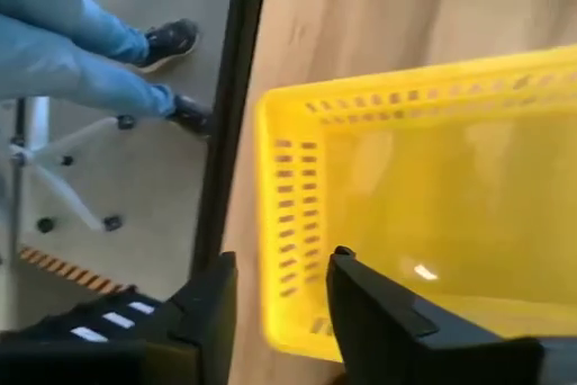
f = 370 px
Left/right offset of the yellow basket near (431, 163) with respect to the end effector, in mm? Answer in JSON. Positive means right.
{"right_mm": 80}
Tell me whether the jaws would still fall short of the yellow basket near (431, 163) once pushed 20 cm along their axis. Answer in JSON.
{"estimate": false}
